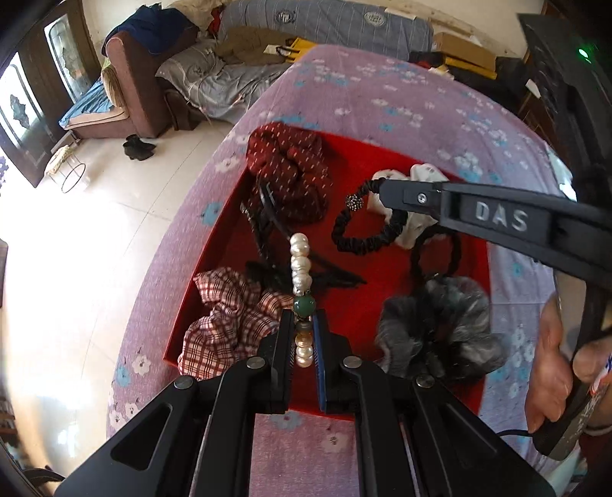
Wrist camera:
Input: Give me the depth of point (284, 206).
Output: Roughly 18.9 cm.
Input: Which sits further from the lens, the plaid scrunchie located at (226, 317) or point (404, 85)?
Output: Point (404, 85).
Input: Of the dark red dotted scrunchie located at (291, 172) and point (485, 302), is the latter farther from the camera? Reply YES or NO.
Output: NO.
Input: Seen from the camera, which is farther off, the red tray located at (367, 153) or the grey furry scrunchie located at (440, 333)?
Output: The red tray.
Input: Quick sanity check: point (152, 130) more than 300 cm out from the camera? Reply YES or NO.
Output: NO.
